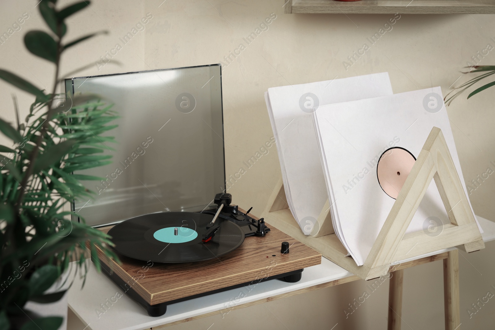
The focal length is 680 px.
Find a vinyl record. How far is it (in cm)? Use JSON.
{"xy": [174, 237], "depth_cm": 140.4}
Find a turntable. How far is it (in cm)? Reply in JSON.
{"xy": [177, 195], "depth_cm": 166.2}
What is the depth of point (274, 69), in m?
1.92
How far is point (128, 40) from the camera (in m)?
1.72
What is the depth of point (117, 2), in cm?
169.1
